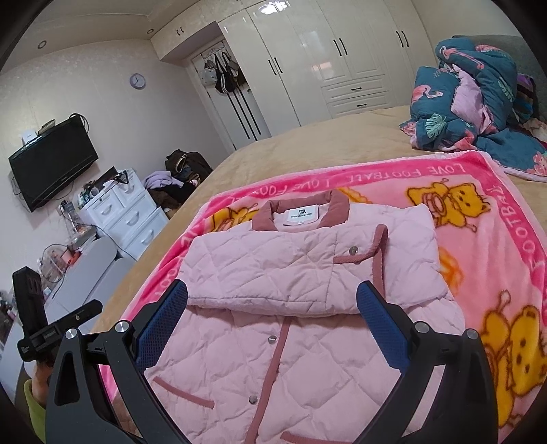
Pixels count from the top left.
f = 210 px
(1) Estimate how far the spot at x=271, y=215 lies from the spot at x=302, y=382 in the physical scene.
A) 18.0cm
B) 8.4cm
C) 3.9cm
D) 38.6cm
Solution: D
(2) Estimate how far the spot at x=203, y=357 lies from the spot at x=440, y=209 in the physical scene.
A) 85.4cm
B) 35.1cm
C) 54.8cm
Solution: C
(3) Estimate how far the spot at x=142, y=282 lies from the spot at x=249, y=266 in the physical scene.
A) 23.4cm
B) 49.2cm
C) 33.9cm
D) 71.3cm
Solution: B
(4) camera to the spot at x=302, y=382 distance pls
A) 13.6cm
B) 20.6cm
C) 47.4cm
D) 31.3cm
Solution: B
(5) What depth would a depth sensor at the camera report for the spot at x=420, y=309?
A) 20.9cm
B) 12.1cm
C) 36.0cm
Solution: A
